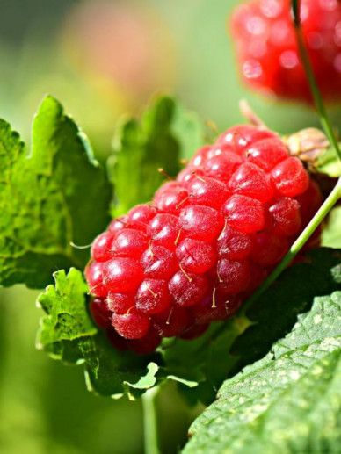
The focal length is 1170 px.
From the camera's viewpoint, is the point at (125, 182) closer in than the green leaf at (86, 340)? no
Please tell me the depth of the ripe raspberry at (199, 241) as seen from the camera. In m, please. 0.123 m
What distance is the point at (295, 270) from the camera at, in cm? 12.9 cm
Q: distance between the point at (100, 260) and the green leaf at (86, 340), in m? 0.009 m
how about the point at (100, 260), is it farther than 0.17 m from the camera no
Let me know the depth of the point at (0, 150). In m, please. 0.133 m
